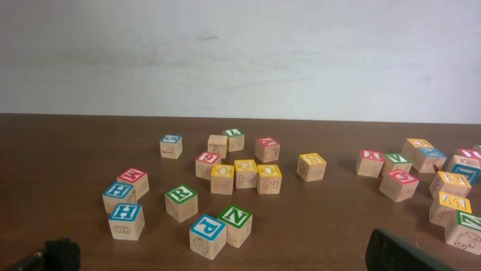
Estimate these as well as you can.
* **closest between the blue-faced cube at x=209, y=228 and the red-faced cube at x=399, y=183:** The blue-faced cube.
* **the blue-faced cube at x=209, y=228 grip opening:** 0.042 m.
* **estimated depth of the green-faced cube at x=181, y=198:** 0.334 m.
